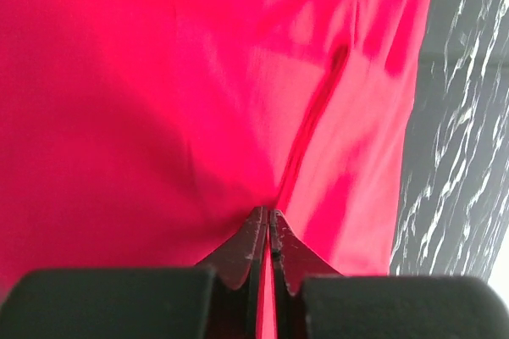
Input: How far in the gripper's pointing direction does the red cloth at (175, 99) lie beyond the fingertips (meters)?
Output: roughly 0.009 meters
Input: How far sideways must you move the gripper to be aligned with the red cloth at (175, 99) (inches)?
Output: left: 1.2 inches
